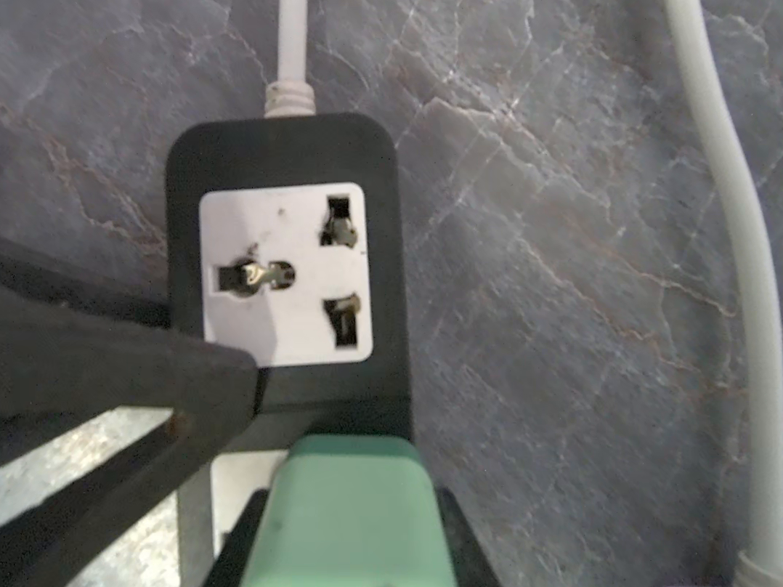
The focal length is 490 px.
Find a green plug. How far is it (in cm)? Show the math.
Position in the image: (346, 574)
Endpoints: (245, 563), (452, 563)
Span in pixels = 452 - 245 = 207 px
Physical span ≈ 2.5 cm
Depth = focal length × physical span / span in pixels = 490 × 2.5 / 207 = 5.9 cm
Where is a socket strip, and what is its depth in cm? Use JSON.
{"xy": [282, 152], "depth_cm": 10.2}
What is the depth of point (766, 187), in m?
0.131
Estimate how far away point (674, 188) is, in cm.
13.1
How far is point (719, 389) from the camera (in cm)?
12.8
